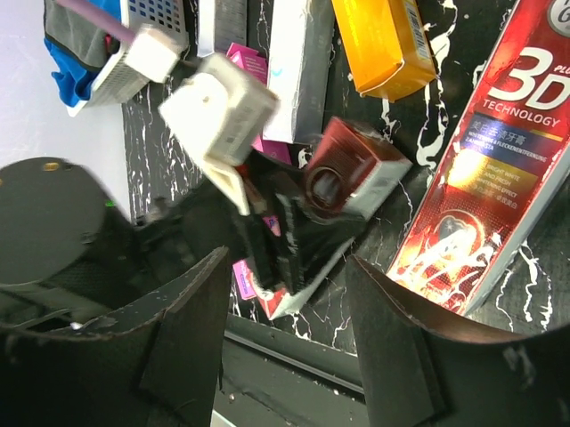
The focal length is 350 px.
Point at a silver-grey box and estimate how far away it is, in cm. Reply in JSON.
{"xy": [301, 24], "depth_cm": 29.5}
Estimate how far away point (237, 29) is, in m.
0.398
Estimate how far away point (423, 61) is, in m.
0.240
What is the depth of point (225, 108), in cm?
15.8
